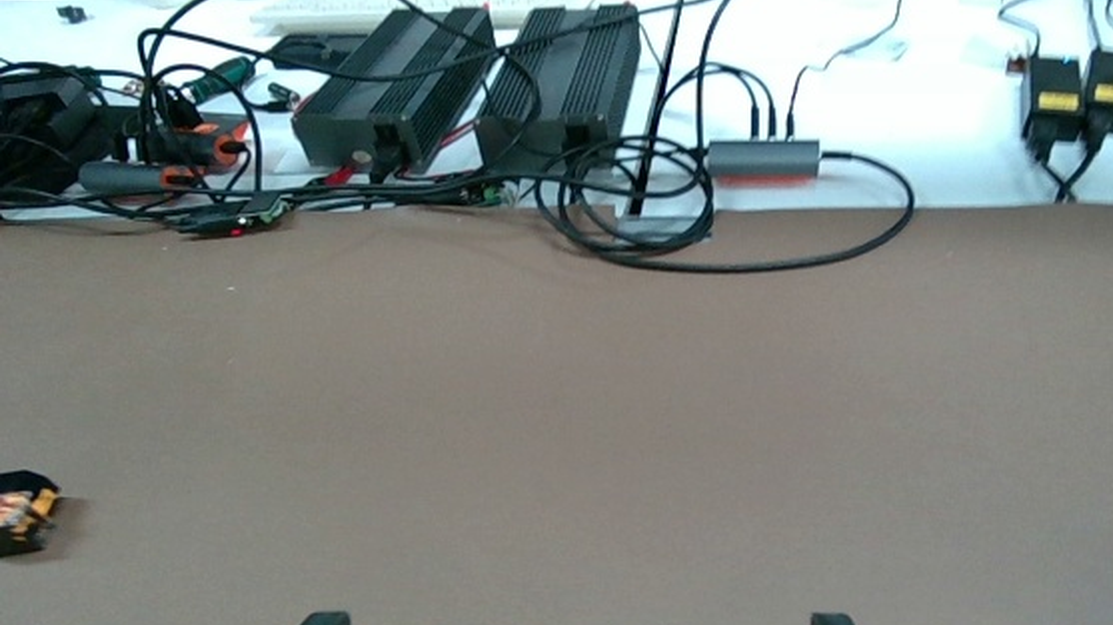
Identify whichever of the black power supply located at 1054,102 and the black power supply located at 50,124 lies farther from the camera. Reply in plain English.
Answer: Looking at the black power supply located at 1054,102 and the black power supply located at 50,124, the one further back is the black power supply located at 50,124.
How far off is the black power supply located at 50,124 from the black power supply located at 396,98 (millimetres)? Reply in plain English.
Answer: The distance of the black power supply located at 396,98 from the black power supply located at 50,124 is about 385 mm.
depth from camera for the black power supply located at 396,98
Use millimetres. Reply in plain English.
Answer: The black power supply located at 396,98 appears at a camera distance of 715 mm.
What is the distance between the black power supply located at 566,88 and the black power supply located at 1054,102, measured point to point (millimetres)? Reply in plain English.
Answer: The estimated distance from the black power supply located at 1054,102 to the black power supply located at 566,88 is 426 mm.
